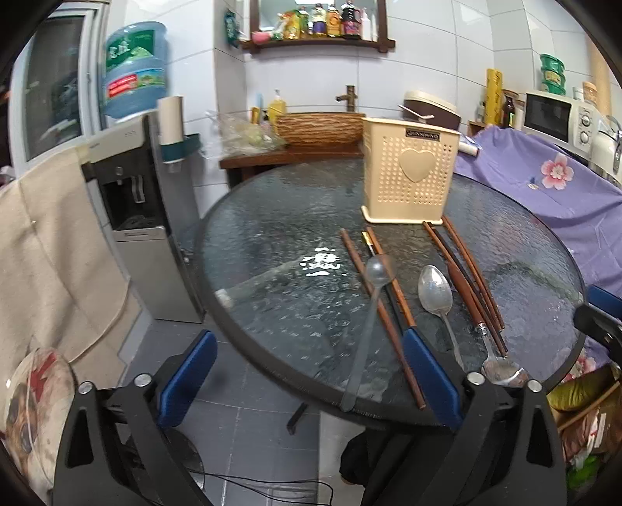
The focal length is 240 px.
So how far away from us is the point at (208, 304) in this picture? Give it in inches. ~9 inches
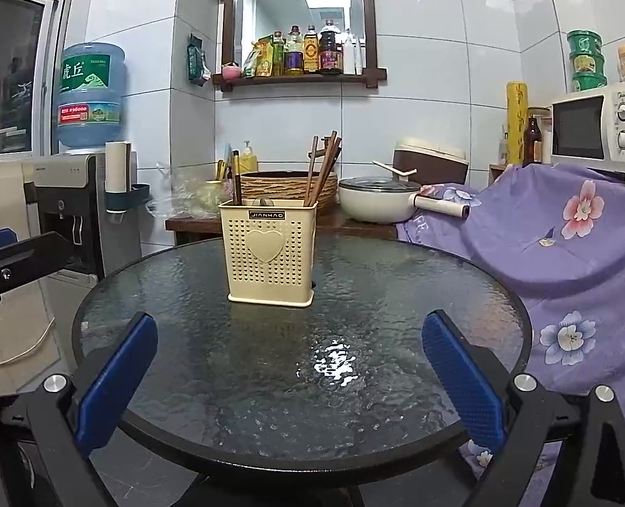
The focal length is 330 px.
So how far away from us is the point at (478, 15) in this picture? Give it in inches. ~44 inches
